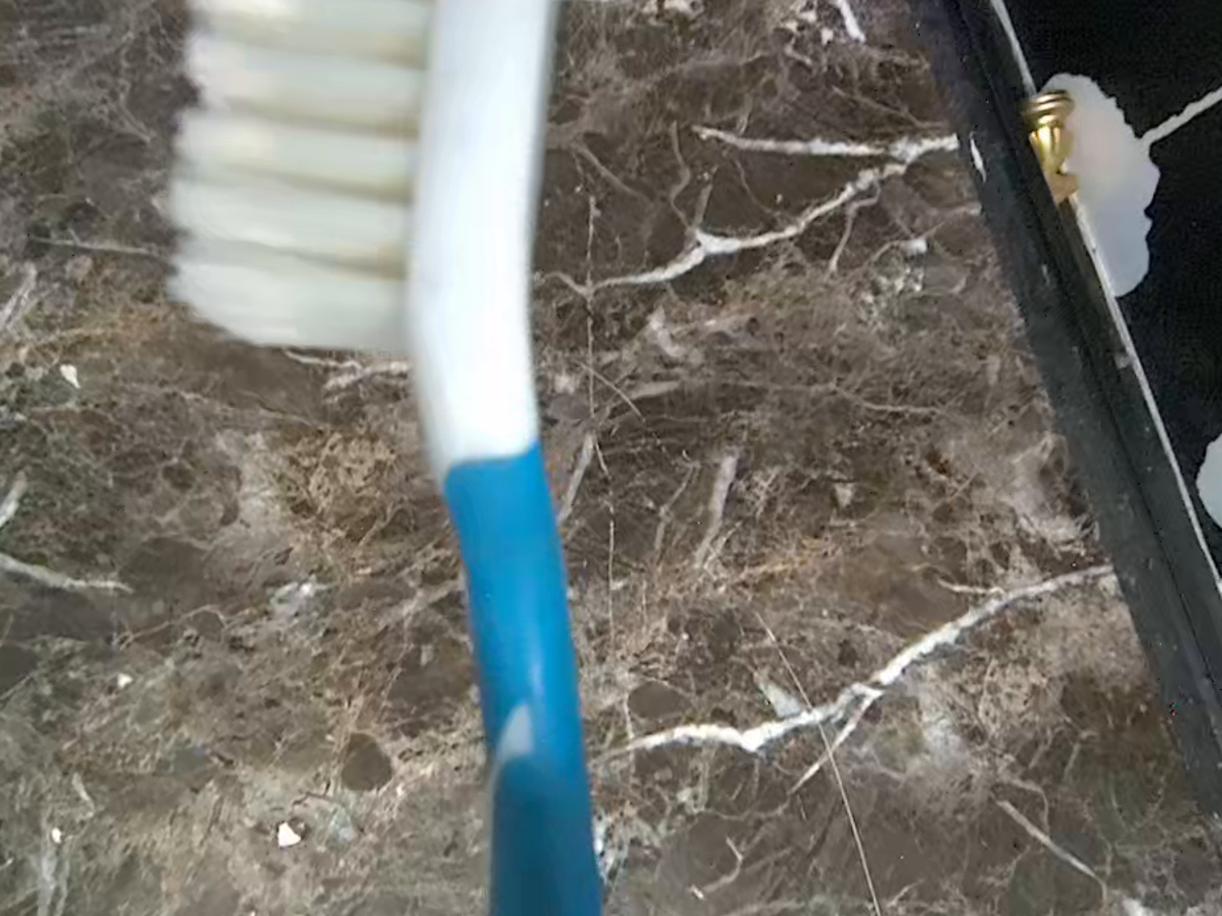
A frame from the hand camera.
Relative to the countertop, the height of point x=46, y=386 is 0.0 inches.
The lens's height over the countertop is 11.7 inches.
